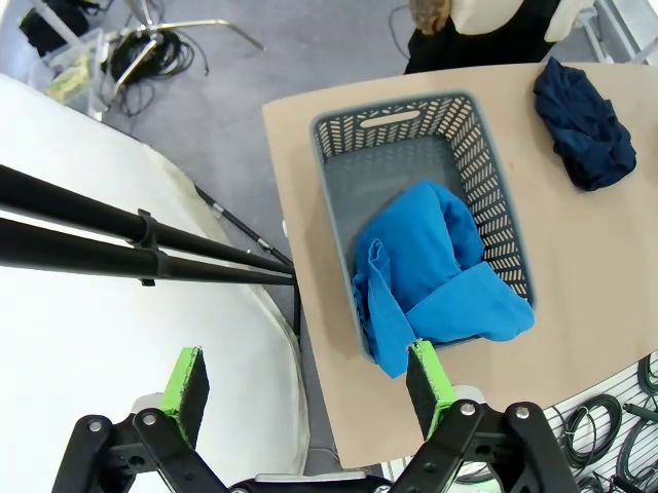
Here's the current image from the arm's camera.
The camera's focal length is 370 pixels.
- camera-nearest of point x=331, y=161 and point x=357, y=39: point x=331, y=161
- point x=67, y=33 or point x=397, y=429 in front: point x=397, y=429
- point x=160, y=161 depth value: 1.49 m
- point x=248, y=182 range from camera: 1.48 m
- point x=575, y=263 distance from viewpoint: 0.53 m
